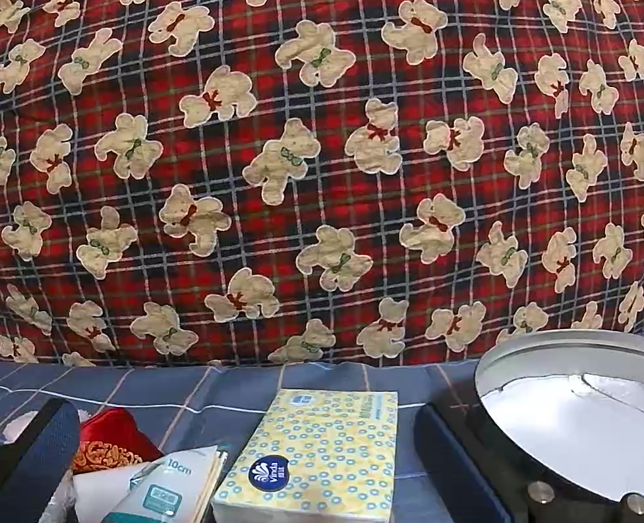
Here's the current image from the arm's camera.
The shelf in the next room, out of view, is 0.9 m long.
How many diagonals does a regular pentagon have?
Five diagonals

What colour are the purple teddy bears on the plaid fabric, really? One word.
Cream

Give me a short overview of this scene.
A few items, including a pale yellow pack and a white and teal packet, rest on a blue plaid fabric surface. Behind them is a red and dark plaid fabric covered with cream teddy bears. Dark gripper parts show at the lower edges, with a round, shiny, silver-rimmed object on the right.

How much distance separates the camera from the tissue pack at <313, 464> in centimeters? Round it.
roughly 20 cm

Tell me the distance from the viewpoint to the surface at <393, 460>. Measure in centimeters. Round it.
roughly 21 cm

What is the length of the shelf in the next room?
0.9 m

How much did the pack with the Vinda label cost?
Can't tell from the photo.

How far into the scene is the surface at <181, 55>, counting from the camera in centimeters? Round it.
roughly 35 cm

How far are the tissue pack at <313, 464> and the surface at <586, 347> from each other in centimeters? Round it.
roughly 32 cm

